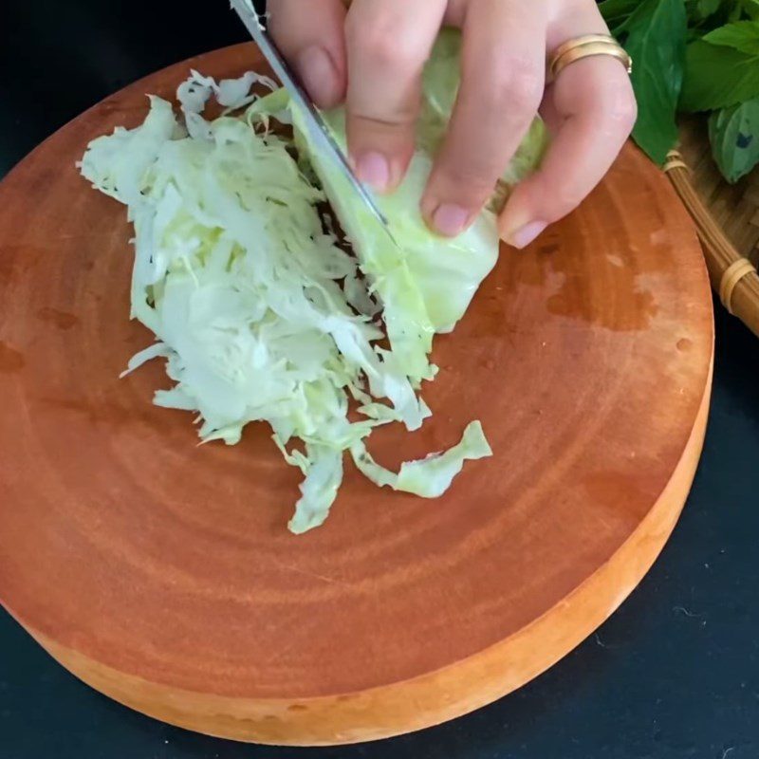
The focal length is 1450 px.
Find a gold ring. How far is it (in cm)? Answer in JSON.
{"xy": [586, 51], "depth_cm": 35.2}
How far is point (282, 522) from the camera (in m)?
0.345
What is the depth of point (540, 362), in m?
0.362
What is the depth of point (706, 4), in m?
0.416
